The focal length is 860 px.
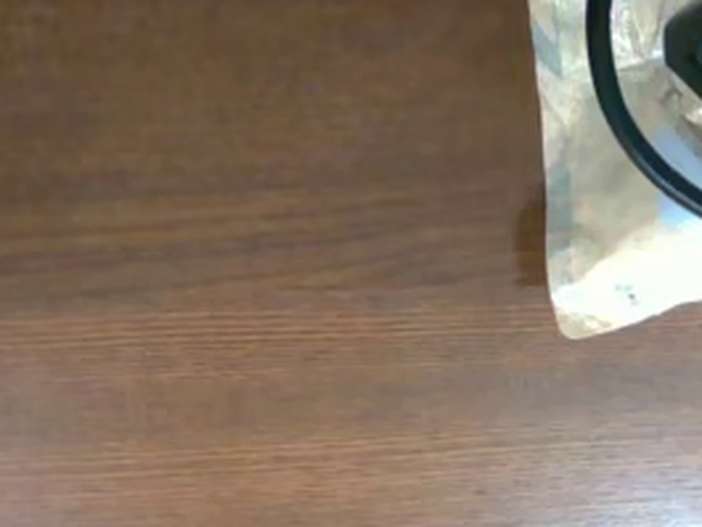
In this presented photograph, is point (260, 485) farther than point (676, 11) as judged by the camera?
Yes

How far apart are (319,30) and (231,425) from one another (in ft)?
0.466

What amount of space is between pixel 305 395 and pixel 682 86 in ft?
0.560

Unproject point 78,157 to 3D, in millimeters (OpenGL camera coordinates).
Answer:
(-91, 36, -297)

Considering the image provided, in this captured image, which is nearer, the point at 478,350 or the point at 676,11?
the point at 676,11

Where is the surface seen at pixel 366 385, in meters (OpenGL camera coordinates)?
(0.006, -0.044, -0.315)

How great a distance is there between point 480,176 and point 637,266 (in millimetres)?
65

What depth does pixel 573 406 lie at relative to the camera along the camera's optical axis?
322 mm

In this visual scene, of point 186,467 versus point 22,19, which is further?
point 186,467

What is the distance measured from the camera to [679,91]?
0.287 m

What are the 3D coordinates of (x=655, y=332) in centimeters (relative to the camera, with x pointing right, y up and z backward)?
(11.7, -2.6, -32.2)

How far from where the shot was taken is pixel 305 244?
1.006ft

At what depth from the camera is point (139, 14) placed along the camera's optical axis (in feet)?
0.961

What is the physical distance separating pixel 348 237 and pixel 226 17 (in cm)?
8.7

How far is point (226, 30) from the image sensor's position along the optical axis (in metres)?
0.296

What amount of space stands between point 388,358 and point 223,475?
71mm

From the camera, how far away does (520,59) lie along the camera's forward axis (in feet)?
1.000

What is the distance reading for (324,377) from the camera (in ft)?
1.027

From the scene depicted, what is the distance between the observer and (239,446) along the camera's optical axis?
0.313m

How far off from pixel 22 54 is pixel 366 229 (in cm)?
12.9

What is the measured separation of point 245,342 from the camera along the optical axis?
30.9 cm
